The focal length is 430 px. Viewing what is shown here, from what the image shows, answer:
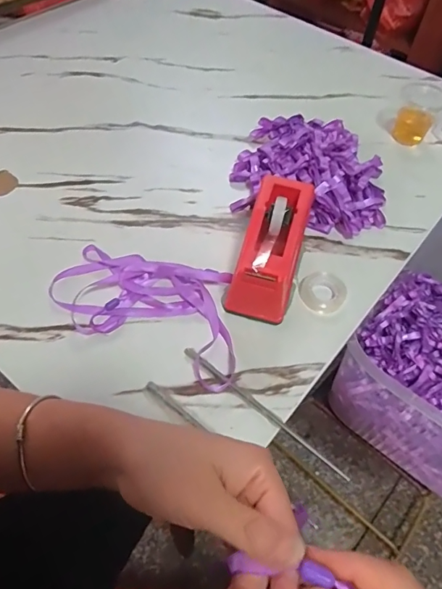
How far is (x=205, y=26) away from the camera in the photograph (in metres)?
0.860

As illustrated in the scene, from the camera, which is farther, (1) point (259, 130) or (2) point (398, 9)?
(2) point (398, 9)

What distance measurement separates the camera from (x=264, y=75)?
30.23 inches

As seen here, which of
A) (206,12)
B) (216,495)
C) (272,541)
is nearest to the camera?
(272,541)

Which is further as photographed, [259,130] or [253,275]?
[259,130]

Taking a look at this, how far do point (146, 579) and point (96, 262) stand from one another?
0.793m

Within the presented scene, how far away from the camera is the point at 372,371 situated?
1.905 feet

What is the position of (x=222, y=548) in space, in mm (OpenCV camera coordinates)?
(4, 562, 948)

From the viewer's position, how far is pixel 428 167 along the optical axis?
2.002 ft

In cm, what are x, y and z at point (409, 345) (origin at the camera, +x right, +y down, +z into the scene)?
(32.9, 8.8, 74.6)

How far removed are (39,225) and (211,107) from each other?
1.143 feet

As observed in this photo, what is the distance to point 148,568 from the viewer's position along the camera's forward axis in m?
0.939

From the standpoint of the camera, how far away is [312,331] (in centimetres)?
44.8

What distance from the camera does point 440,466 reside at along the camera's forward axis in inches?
25.60

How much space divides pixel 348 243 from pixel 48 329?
1.156 feet

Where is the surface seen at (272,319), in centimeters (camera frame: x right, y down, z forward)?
(5.2, 2.6, 43.7)

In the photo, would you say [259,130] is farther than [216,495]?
Yes

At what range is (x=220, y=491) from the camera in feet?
0.724

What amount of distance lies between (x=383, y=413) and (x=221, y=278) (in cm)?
40.4

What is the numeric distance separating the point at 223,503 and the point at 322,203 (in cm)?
39.0

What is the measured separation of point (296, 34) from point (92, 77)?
0.402 m

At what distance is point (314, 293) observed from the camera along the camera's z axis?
0.470 meters

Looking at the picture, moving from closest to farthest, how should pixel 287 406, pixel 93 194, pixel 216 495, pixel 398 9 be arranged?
pixel 216 495 < pixel 287 406 < pixel 93 194 < pixel 398 9
